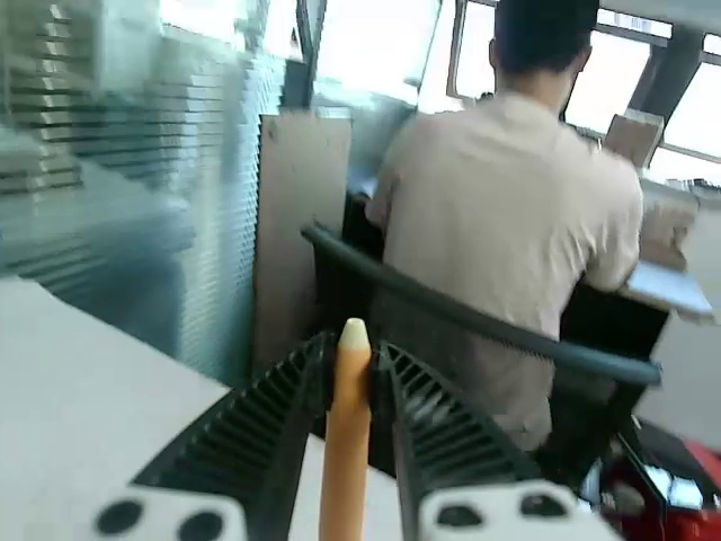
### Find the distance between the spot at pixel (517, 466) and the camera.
89 millimetres

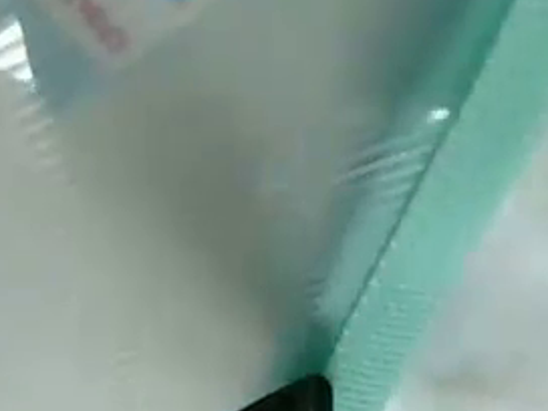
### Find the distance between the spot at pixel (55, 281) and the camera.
139 millimetres

